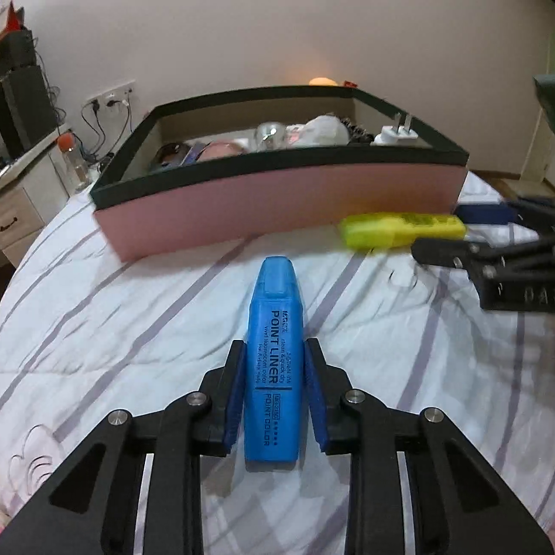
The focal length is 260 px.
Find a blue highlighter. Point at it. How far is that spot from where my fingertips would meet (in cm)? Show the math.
Where the fingertips would meet: at (271, 349), depth ~ 13.1 cm
Blue highlighter: at (273, 354), depth ~ 10.3 cm
Ahead = object depth - fingertip depth = 10.3 - 13.1 = -2.8 cm
Right of the fingertips ~ 0.1 cm
Down from the fingertips ~ -0.5 cm
Total distance = sqrt(ahead**2 + right**2 + down**2) = sqrt((-2.8)**2 + 0.1**2 + (-0.5)**2) = 2.8 cm
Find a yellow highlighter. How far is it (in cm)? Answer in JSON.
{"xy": [402, 230], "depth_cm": 15.4}
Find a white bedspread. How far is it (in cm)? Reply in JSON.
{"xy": [107, 324], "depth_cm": 13.3}
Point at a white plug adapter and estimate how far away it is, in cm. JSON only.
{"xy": [400, 134], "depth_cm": 15.9}
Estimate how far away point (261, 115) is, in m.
0.302
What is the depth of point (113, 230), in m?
0.150
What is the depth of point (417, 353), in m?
0.115
